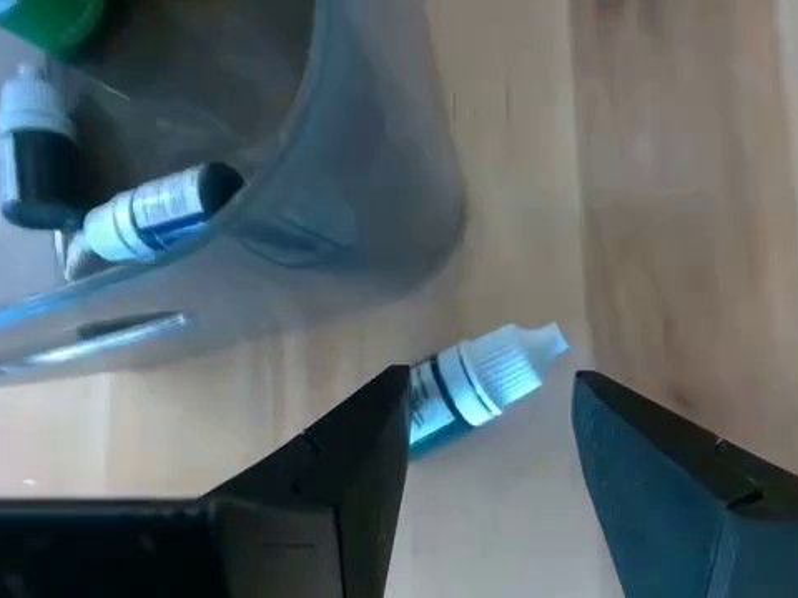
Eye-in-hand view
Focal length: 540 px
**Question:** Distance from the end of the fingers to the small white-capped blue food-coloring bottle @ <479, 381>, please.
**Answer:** approximately 9 millimetres

